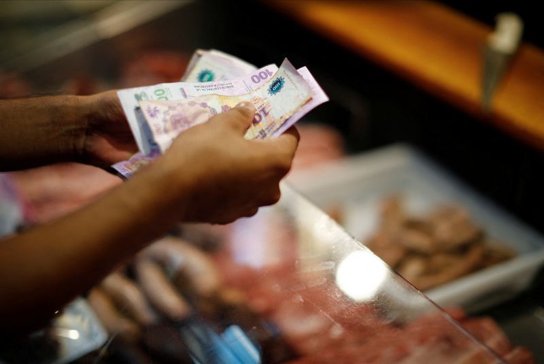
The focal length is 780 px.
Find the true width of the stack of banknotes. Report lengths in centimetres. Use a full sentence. The stack of banknotes has a width of 8.1 cm.
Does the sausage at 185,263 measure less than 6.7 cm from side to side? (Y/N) Y
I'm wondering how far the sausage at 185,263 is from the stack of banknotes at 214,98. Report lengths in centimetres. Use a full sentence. In the real scene, the stack of banknotes at 214,98 and the sausage at 185,263 are separated by 21.1 cm, point to point.
